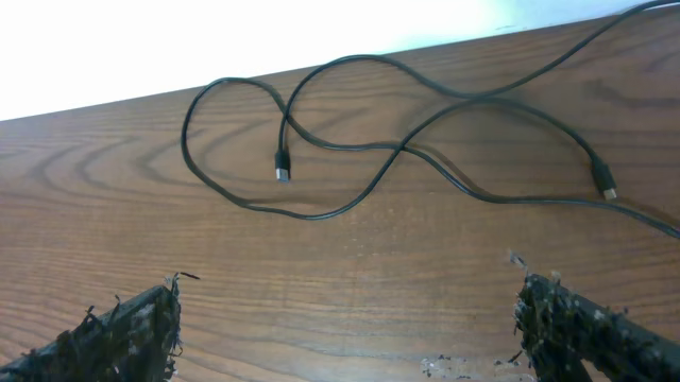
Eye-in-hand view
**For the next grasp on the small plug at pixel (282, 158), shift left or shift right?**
Left

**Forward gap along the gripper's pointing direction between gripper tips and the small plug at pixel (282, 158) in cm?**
28 cm

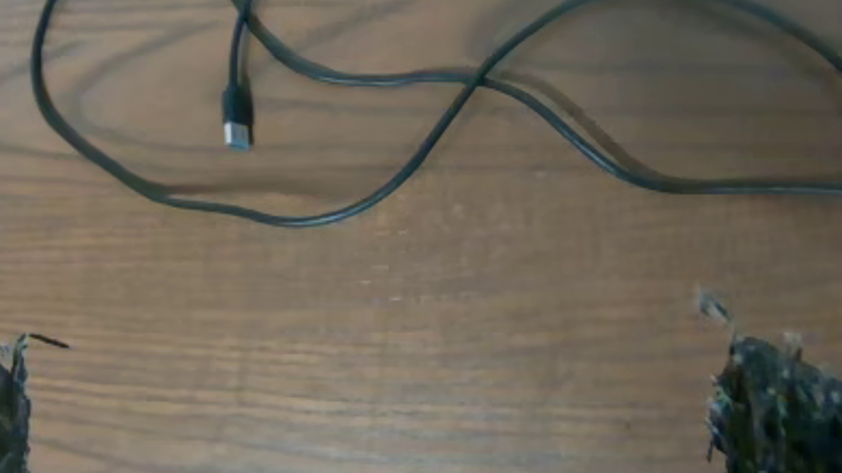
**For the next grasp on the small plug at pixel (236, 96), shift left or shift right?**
Left

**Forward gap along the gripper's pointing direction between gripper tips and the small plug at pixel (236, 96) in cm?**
28 cm

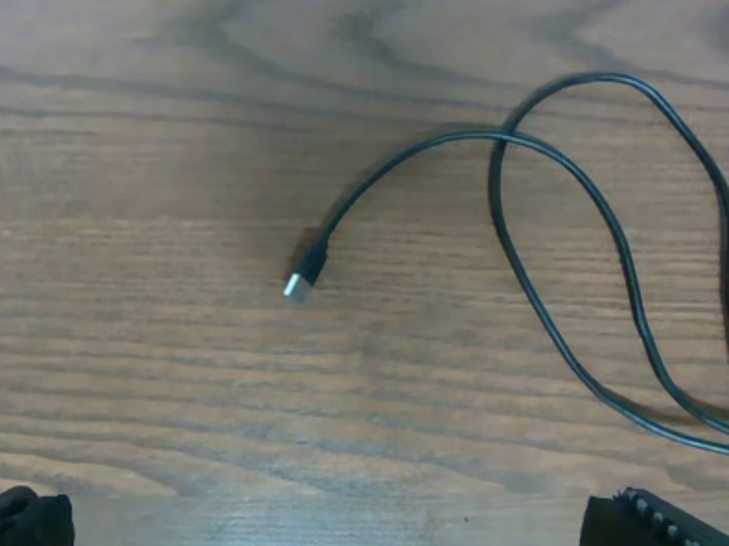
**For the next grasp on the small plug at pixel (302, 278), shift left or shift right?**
Left

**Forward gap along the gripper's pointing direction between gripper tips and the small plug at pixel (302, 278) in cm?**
22 cm

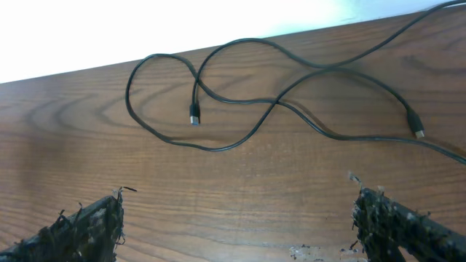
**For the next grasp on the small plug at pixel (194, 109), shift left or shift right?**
Left

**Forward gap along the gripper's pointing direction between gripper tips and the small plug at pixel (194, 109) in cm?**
28 cm

